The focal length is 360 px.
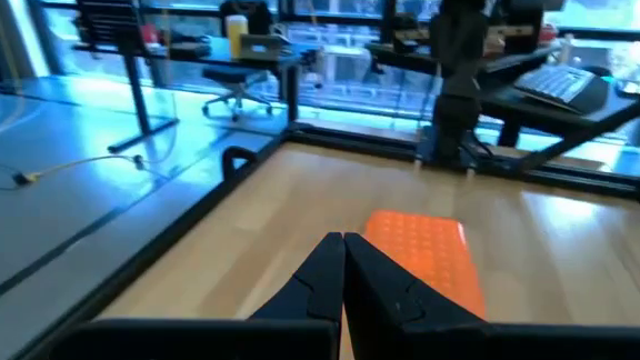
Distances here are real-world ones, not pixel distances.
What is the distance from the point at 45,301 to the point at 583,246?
6.096 feet

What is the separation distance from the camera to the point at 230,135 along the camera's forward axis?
3.188 meters

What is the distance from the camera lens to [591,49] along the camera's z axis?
2.979 meters

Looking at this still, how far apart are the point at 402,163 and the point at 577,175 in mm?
347

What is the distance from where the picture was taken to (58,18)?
13.700 feet

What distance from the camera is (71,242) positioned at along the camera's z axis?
181.1 cm

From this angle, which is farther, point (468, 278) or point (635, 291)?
point (635, 291)

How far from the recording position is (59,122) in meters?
3.250

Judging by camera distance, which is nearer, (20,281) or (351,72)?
(20,281)

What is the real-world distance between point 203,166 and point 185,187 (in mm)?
316

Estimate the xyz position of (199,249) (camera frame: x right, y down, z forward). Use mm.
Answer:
(-175, 101, 513)

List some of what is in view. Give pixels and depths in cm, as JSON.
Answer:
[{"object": "office chair", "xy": [241, 95], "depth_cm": 378.7}]

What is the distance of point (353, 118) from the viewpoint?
3.424 metres

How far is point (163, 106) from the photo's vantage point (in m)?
3.801

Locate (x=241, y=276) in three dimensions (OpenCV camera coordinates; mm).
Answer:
(-104, 127, 470)

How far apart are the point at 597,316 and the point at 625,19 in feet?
11.525

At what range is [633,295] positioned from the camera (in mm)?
471

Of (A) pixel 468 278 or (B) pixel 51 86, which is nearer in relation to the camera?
(A) pixel 468 278
